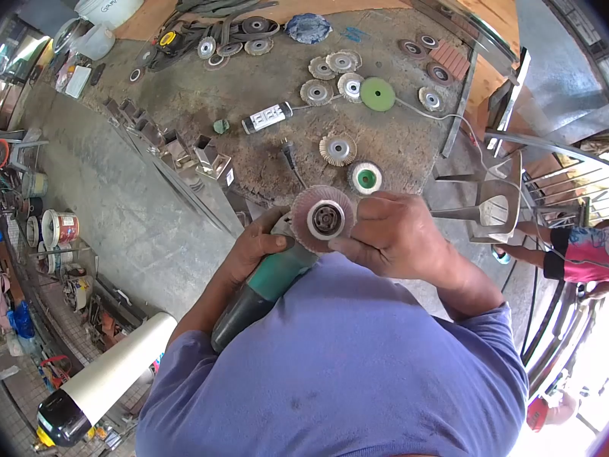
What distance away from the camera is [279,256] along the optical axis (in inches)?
11.57

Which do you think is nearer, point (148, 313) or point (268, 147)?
point (268, 147)

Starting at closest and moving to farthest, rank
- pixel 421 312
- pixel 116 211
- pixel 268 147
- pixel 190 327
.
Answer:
pixel 421 312
pixel 190 327
pixel 268 147
pixel 116 211

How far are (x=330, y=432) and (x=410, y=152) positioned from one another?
0.630 metres

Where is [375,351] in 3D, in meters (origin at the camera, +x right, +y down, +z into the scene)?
(0.067, 0.114, 0.191)

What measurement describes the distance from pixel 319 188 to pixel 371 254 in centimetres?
10.6

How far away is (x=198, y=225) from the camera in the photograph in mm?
1329

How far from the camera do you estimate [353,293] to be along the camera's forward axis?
0.280m

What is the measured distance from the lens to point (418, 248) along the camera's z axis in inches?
7.95

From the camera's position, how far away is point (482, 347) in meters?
0.192

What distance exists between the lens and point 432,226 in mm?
222

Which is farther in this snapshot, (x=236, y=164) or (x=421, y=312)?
(x=236, y=164)

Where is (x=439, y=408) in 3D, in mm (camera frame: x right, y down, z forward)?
(112, 147, 126)

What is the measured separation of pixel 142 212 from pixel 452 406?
1733 millimetres

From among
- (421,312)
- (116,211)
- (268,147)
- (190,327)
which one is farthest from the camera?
(116,211)

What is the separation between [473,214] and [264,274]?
1.177m

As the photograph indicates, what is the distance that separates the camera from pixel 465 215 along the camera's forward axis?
1.033 m

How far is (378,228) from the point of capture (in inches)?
8.57

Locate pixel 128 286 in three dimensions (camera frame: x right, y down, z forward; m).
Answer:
(-1.314, 0.426, 1.344)

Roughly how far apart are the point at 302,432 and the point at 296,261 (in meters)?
0.208

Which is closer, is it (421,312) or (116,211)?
(421,312)

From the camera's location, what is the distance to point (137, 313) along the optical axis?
4.328 ft

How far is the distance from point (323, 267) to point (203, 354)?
8.45 inches
